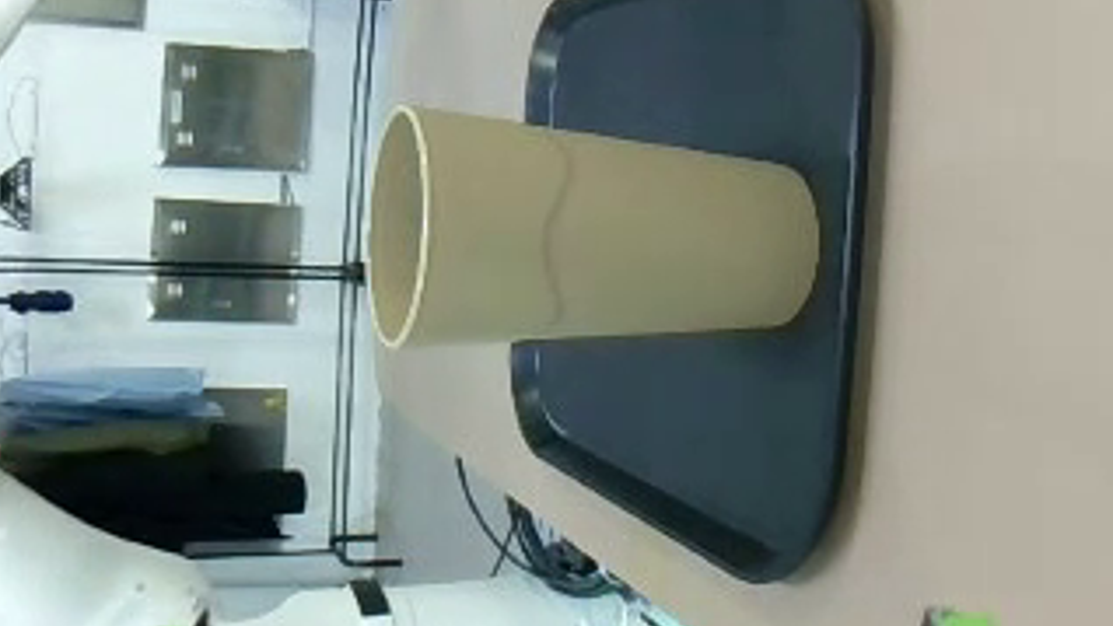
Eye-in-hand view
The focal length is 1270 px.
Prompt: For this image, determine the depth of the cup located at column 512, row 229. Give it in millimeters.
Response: Close to 421 mm.

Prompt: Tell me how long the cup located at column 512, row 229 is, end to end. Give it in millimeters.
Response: That's around 170 mm.

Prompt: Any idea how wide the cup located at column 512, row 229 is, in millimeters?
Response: Around 70 mm, I'd say.

